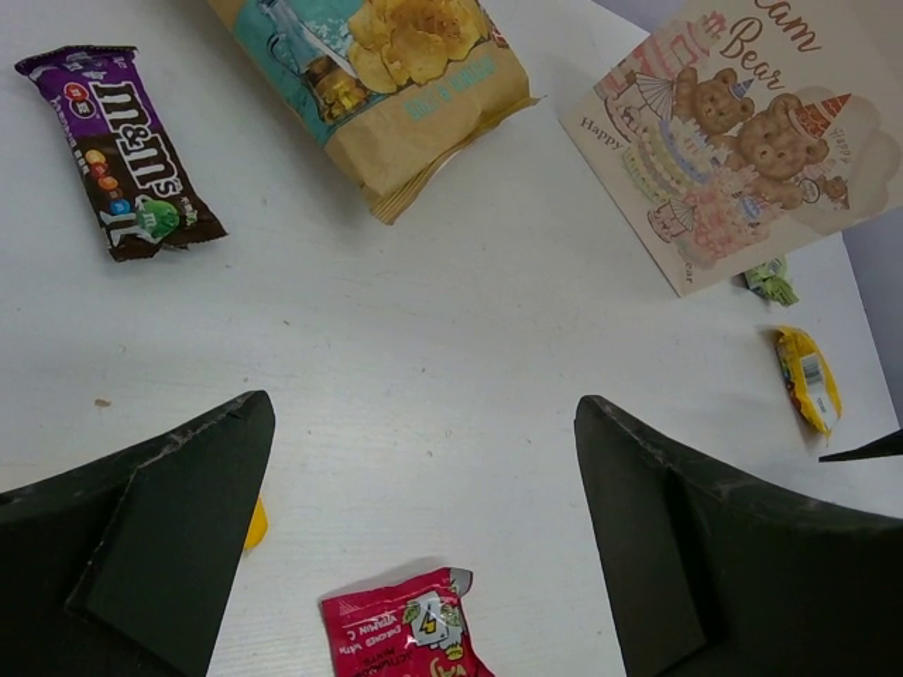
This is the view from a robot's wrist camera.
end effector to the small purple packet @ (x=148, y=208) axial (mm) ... 162
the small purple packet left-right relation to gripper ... left
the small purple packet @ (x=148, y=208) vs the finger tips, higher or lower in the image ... higher
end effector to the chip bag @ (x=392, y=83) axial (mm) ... 262
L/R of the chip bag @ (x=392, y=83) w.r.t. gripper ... left
